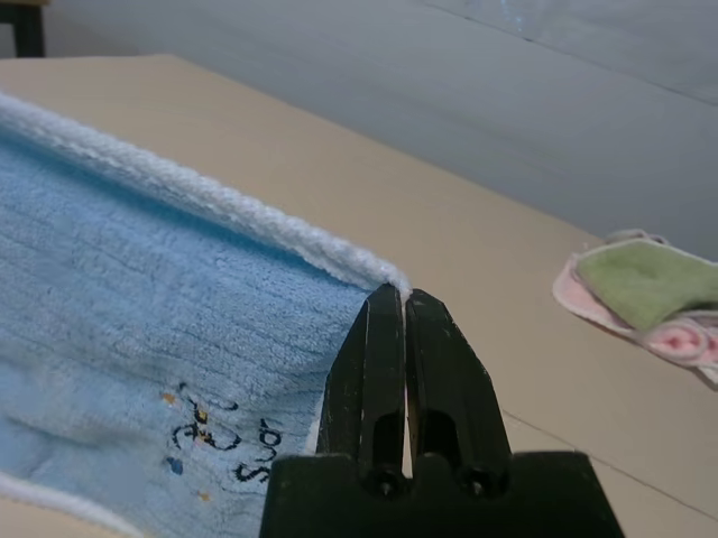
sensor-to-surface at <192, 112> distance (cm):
78
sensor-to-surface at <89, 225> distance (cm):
17
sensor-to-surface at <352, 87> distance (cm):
125
